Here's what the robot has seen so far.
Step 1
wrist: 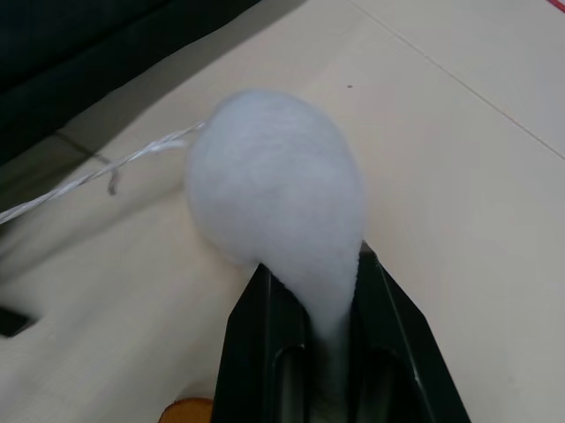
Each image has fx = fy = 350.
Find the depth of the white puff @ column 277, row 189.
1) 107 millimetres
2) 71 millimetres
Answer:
2
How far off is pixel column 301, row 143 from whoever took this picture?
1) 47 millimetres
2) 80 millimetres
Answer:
2
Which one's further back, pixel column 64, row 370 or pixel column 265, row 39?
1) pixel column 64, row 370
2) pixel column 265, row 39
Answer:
2
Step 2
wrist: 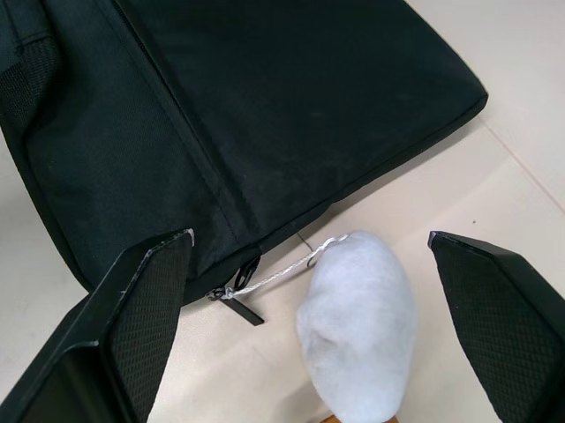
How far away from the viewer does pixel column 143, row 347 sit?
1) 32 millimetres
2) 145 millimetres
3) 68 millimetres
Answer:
3
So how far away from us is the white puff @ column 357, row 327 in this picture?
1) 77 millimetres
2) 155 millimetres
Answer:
2
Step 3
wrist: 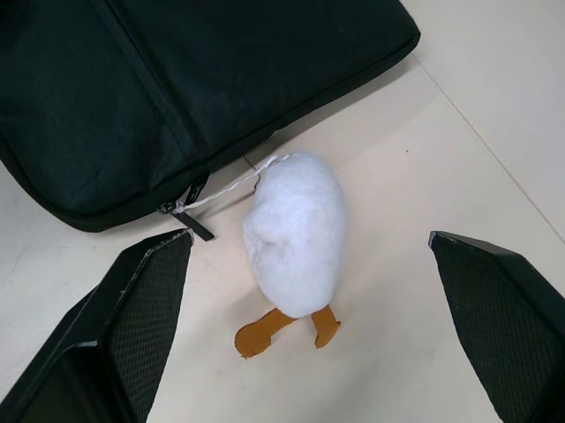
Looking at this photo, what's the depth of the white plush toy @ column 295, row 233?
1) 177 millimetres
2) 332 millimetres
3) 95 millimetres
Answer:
1
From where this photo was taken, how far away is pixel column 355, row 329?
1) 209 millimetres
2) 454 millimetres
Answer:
1
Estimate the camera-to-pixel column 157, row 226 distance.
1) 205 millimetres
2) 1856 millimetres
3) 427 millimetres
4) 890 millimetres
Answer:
1
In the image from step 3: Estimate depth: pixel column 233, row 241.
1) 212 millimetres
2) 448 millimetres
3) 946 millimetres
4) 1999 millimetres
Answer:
1
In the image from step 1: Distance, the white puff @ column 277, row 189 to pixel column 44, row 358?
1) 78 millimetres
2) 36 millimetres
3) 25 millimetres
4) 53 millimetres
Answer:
1
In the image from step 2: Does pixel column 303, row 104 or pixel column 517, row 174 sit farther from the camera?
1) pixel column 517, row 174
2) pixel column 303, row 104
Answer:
1
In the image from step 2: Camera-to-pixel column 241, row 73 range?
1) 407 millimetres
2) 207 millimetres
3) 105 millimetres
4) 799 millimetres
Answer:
2
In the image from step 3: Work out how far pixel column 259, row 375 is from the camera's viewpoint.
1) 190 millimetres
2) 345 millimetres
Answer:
1
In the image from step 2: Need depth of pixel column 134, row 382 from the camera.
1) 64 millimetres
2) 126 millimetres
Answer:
1
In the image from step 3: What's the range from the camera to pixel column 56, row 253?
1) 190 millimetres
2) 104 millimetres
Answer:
1
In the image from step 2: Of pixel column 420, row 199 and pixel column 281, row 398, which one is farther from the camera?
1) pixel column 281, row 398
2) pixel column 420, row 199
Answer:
2
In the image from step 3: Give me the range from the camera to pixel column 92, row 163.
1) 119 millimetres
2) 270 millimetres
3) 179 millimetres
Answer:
3
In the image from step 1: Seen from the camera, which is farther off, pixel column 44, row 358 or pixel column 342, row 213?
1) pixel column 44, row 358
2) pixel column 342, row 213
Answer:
1
